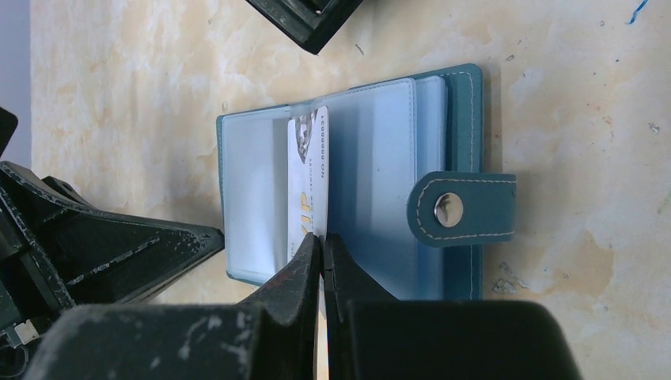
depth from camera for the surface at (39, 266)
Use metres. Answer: 0.177
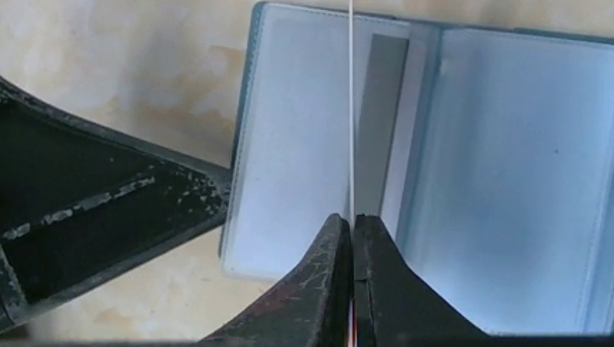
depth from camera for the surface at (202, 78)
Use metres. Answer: 0.260
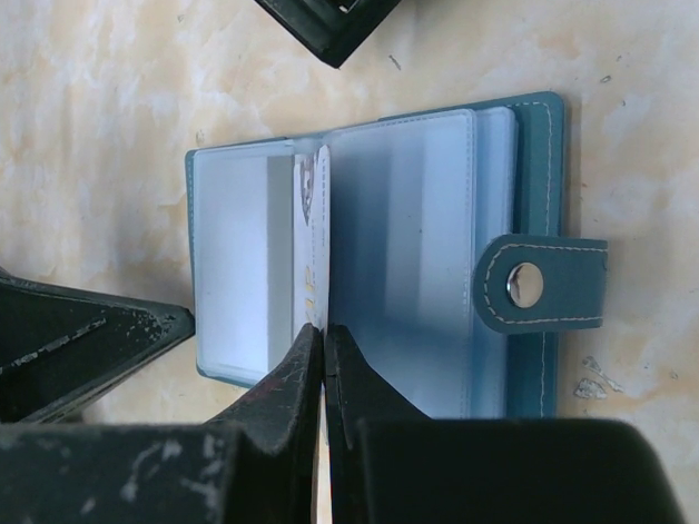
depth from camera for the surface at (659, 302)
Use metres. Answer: 0.122
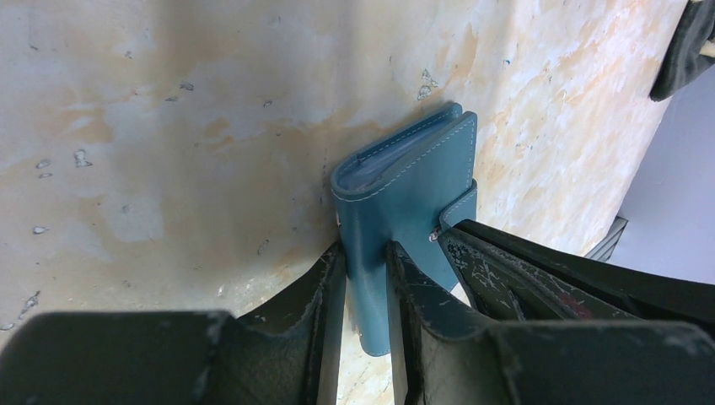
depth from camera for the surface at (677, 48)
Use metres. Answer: 0.341
